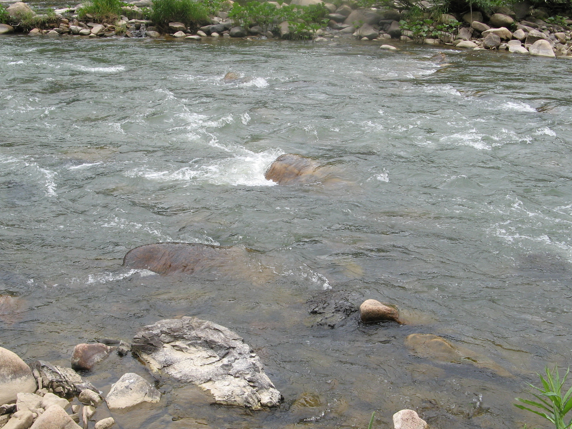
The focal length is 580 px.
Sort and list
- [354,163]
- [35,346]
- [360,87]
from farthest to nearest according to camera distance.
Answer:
[360,87] → [354,163] → [35,346]

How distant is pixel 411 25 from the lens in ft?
66.4

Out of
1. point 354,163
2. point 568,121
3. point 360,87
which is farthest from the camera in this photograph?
point 360,87

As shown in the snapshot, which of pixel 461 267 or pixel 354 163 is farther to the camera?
pixel 354 163

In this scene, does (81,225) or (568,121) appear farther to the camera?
(568,121)

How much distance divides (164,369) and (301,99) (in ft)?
28.1

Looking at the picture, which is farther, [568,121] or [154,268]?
[568,121]

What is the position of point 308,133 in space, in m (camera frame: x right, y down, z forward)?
(0.39, -1.36, 9.76)

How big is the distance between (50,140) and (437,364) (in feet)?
24.3

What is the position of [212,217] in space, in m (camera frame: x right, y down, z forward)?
(-0.87, 0.04, 6.81)

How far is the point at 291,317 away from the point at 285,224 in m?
1.88

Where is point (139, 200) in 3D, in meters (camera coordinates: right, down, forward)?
(-1.83, -0.18, 7.27)

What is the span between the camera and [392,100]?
11.8 meters

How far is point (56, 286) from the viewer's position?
5.36m

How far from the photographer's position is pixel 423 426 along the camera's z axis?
363 centimetres

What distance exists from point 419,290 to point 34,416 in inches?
131

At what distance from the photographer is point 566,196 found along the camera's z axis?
23.9 feet

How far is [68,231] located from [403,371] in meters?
4.09

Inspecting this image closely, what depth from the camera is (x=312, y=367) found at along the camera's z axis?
4276mm

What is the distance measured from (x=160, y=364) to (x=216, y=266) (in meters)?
1.55

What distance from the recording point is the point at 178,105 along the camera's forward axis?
37.1ft

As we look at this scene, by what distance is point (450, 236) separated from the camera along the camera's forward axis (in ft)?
20.8

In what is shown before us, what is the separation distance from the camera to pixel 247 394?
392 cm
